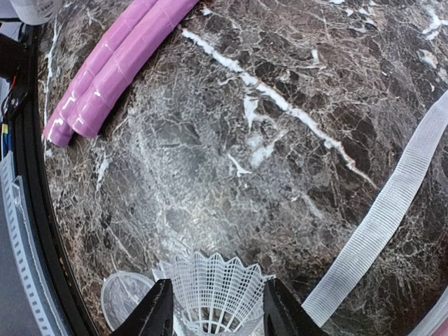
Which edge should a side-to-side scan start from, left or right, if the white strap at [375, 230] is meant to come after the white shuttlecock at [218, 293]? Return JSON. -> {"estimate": "left"}
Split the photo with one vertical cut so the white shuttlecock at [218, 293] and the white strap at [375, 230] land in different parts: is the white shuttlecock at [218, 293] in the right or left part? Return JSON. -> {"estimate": "left"}
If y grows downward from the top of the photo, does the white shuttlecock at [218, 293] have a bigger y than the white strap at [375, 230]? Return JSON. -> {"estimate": "yes"}
